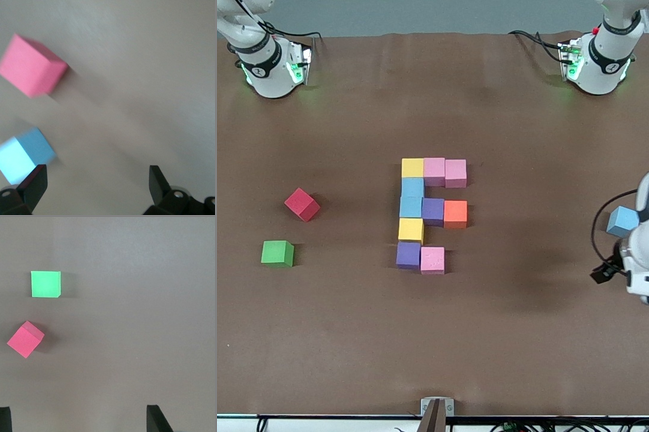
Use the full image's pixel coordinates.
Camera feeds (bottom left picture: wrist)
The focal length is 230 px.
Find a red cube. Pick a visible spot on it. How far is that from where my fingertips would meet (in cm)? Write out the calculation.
Where the fingertips would meet: pixel (79, 409), depth ≈ 16.4 cm
Red cube: pixel (25, 339), depth ≈ 55.9 cm
Ahead = object depth − fingertip depth = 55.9 − 16.4 = 39.5 cm
Right of the fingertips ≈ -15.7 cm
Down from the fingertips ≈ -2.8 cm
Distance = √(ahead² + right² + down²) = √(39.5² + (-15.7)² + (-2.8)²) = 42.6 cm
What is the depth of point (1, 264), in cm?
57.2
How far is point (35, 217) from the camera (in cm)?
54.8
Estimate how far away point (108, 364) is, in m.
0.647
